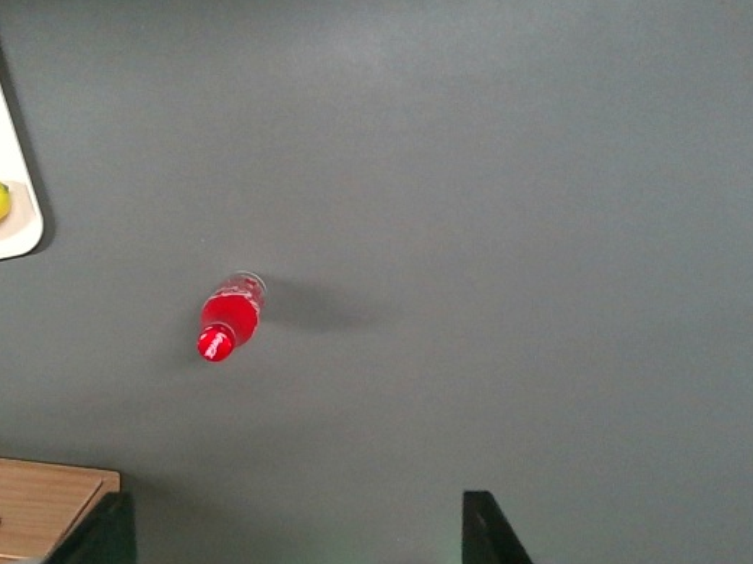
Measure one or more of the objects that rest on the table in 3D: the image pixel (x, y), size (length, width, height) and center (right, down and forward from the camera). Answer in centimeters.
- red bottle: [230, 317], [4.9, 4.2, 17.6], [-13.0, 2.2, 51.2] cm

